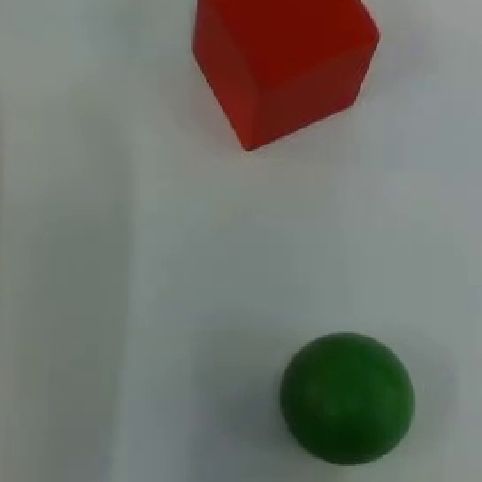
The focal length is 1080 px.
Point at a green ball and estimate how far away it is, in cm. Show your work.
Location: (348, 399)
Edge pixels: (279, 399), (413, 399)
Size in the image = 413 - 279 = 134 px
True size ≈ 4.3 cm
Distance from the camera = focal length × true size / size in the image = 1080 × 4.3 / 134 = 34.7 cm
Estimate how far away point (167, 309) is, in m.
0.396
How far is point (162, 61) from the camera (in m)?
0.429
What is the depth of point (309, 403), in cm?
35.1
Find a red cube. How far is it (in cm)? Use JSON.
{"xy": [286, 36], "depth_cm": 37.6}
